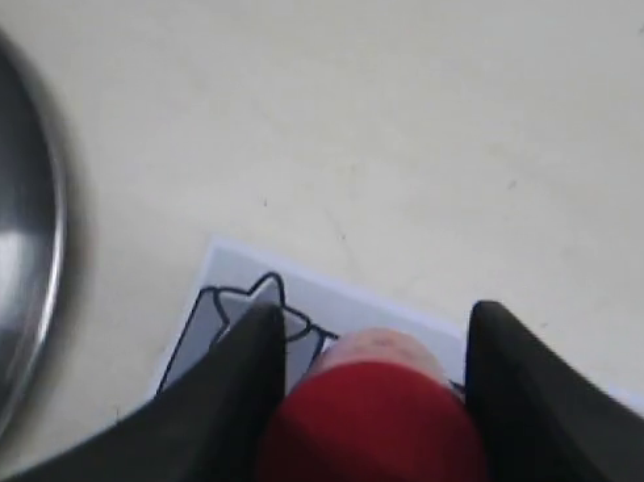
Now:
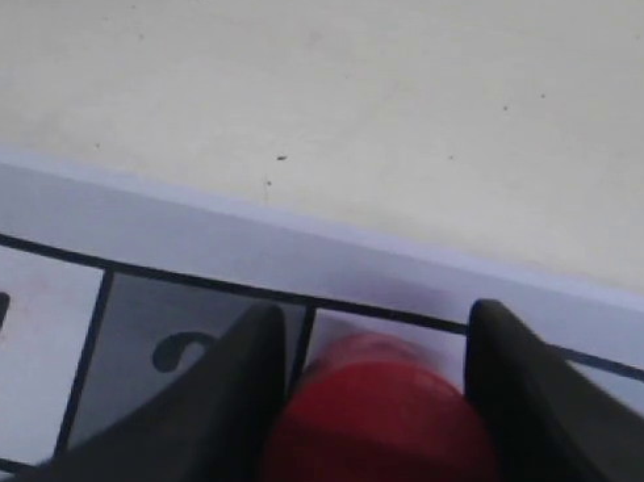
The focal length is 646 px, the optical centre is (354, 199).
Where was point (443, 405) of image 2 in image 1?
moved
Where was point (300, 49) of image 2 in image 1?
[560, 258]
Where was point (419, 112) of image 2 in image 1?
[634, 306]
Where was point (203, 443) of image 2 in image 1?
on the gripper
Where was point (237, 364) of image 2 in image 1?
on the gripper
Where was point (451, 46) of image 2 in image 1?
out of view
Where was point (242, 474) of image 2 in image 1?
on the gripper
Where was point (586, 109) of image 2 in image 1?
out of view
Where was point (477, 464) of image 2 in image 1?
on the gripper
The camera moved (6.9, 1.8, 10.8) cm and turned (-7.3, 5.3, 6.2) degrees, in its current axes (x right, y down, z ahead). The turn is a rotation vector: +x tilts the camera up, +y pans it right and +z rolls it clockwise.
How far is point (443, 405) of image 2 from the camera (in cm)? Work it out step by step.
Match in image 1: it moved, so can't triangulate
Depth by eye ≈ 9.6 cm
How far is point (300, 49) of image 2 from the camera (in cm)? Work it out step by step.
Match in image 1: (560, 258)
Lens distortion: small
Without the rotation = (560, 258) rotated by (7.3, -5.3, -6.2) degrees = (496, 156)
Disparity in x = 496 − 300 = 196 px
Pixels from centre = 496 − 354 = 142 px
Depth = (focal length × move right − pixels from centre × move ahead) / disparity = (646 × 6.9 − 142 × 10.8) / 196 = (4457.4 − 1533.6) / 196 = 2923.8 / 196 = 14.9 cm
